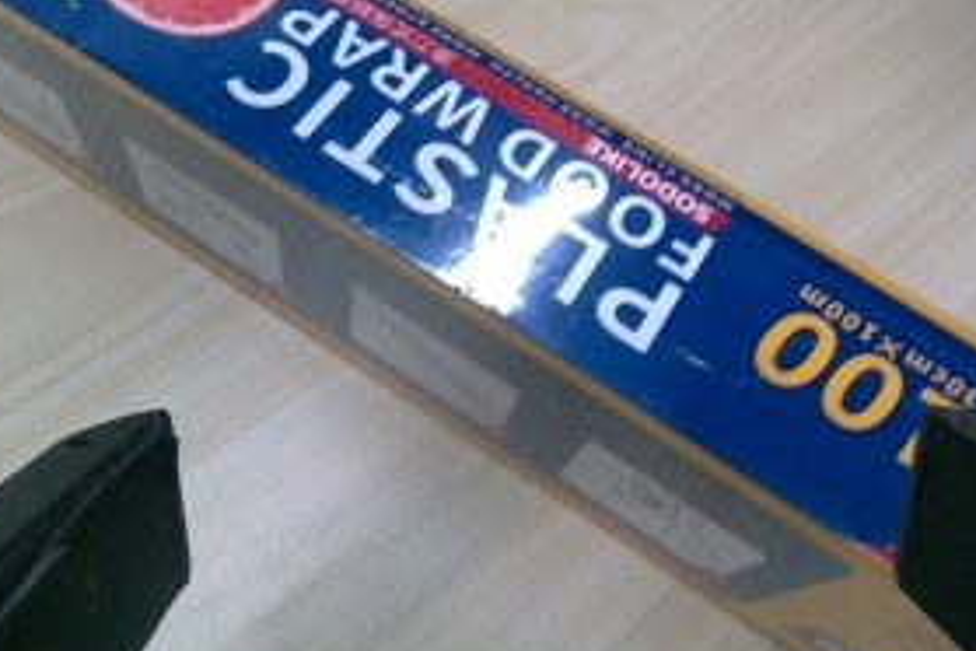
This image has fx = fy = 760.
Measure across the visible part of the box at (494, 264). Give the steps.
True size ≈ 6.7 cm
Edges: (416, 397), (589, 105)
Size in pixels = √((589 - 416)² + (397 - 105)²) = 339 px
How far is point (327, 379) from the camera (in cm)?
16.7
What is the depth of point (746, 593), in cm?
14.9
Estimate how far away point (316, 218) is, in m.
0.127
